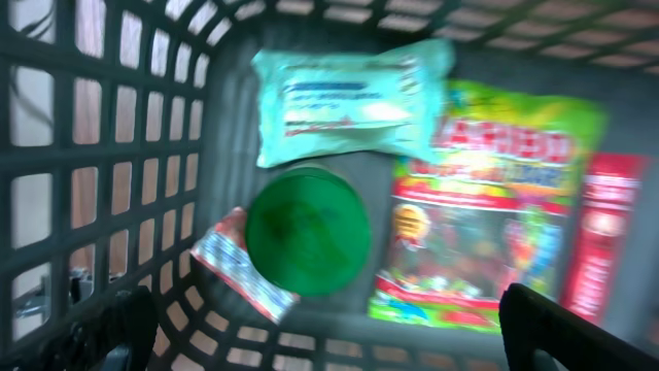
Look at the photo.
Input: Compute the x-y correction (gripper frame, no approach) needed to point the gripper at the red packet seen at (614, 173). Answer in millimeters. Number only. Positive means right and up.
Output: [+212, -28]
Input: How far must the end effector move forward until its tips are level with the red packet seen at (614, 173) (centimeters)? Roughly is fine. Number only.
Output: 16
